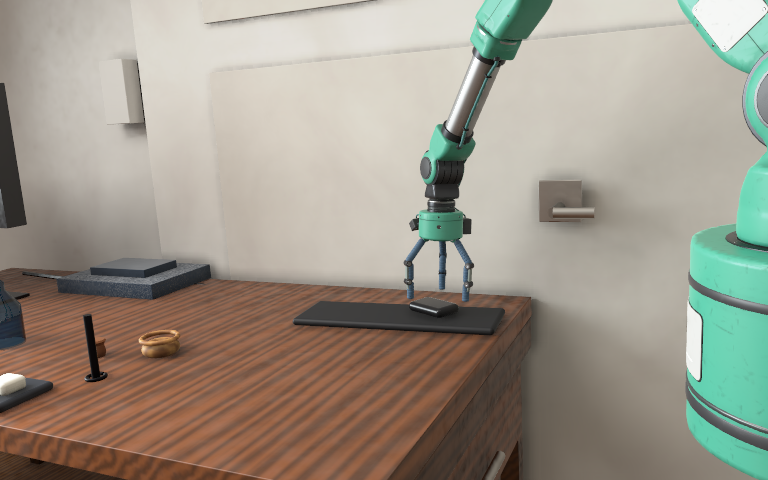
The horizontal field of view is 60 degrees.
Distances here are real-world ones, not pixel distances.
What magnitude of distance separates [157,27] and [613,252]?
1478 millimetres

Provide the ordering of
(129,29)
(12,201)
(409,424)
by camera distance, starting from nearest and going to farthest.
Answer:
1. (409,424)
2. (12,201)
3. (129,29)

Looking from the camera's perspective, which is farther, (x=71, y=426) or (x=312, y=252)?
(x=312, y=252)

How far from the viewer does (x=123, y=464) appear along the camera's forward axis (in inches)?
40.13

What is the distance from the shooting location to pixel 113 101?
2140 millimetres

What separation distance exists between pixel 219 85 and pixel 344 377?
1093mm

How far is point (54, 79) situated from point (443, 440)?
1.961 meters

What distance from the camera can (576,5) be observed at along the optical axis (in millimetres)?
1538

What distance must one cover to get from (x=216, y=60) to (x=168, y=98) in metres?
0.219

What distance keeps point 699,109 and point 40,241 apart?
2.261 meters

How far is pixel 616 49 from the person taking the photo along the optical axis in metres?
1.509

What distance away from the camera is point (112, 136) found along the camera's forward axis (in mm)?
2262

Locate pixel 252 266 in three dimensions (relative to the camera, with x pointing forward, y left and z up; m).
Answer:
(2.042, 0.403, -0.081)

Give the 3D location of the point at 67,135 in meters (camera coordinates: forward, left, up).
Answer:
(2.346, 1.114, 0.368)

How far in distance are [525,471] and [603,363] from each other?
0.385 metres

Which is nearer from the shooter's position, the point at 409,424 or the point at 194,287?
the point at 409,424

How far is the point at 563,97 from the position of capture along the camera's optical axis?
157.6 centimetres

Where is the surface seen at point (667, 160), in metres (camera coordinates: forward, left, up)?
(1.510, -0.642, 0.180)

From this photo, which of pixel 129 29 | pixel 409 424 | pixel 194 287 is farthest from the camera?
pixel 129 29

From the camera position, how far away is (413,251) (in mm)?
1501

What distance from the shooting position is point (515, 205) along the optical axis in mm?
1672

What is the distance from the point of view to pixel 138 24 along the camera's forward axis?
2.059m

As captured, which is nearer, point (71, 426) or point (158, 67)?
point (71, 426)
